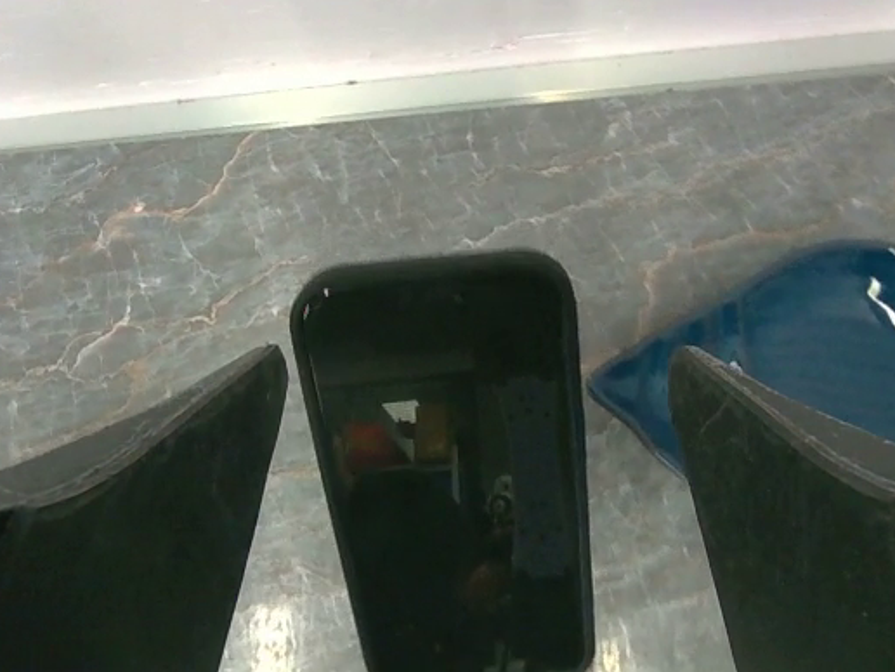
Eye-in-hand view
Approach-axis distance from fingertips to the blue dish at (x=859, y=330), please. Measure in cm. No need to be exact. Reply in plain English.
It's 9cm.
How far to the side of the end effector does the blue dish at (x=859, y=330) lie (cm)? No need to be exact. Reply in plain English.
Probably 17cm to the right.
Determine the left-right offset of the phone at (x=439, y=363) from the fingertips. Measure in cm. No need to be exact. Reply in plain English.
Just about 1cm to the left.
